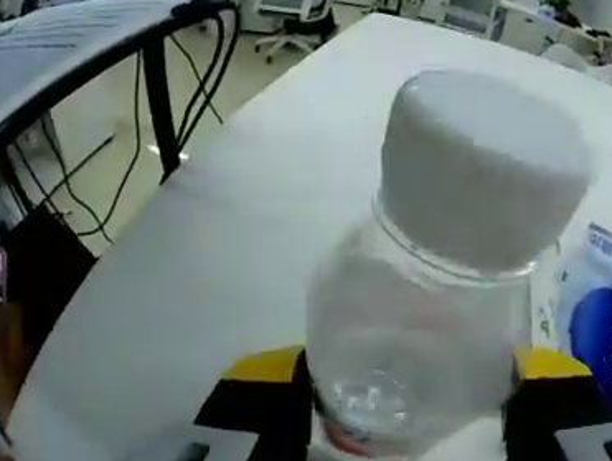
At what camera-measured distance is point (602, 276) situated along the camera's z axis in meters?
0.213

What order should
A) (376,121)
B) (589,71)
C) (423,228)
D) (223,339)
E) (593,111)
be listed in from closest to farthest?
1. (423,228)
2. (223,339)
3. (376,121)
4. (593,111)
5. (589,71)

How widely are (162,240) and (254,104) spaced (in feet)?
0.755

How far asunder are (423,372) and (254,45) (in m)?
3.375

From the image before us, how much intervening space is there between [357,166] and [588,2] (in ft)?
21.277

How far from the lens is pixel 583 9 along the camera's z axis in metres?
3.543

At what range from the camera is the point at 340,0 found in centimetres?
401.2

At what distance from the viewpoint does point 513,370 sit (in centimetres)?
7.0

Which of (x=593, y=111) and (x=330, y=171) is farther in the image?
(x=593, y=111)

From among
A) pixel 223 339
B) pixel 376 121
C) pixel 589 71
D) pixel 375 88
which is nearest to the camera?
pixel 223 339

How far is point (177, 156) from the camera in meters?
0.551

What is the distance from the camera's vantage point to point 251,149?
34.6 centimetres

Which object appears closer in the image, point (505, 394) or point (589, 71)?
point (505, 394)

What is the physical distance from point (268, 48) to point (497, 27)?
2087 mm

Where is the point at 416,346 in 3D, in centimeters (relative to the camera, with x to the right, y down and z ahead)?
(2.2, 2.5, 7.0)

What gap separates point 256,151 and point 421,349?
0.304 meters

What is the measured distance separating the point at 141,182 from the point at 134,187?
0.044 meters

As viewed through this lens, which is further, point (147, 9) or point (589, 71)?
point (589, 71)

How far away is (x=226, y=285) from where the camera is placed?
9.24 inches

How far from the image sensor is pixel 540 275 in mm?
159

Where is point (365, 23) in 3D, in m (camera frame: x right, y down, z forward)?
(0.125, -0.523, 0.773)

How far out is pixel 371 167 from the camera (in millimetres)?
330

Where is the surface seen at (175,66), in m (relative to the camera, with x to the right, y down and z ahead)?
(-1.164, -1.272, 2.543)
